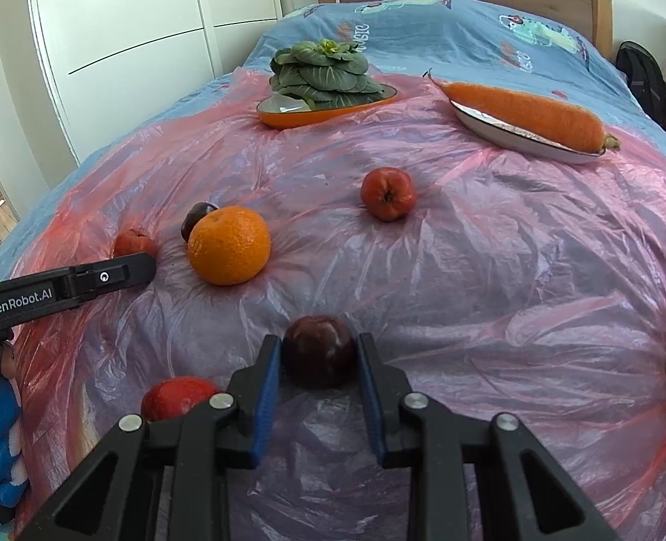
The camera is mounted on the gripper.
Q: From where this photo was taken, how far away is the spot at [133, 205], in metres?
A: 0.206 m
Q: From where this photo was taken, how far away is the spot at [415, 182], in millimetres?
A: 186 mm
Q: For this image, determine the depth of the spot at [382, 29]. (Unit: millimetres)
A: 754 mm
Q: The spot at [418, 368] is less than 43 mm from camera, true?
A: no
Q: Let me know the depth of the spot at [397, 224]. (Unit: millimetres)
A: 165 mm
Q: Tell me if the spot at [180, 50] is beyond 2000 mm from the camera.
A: no
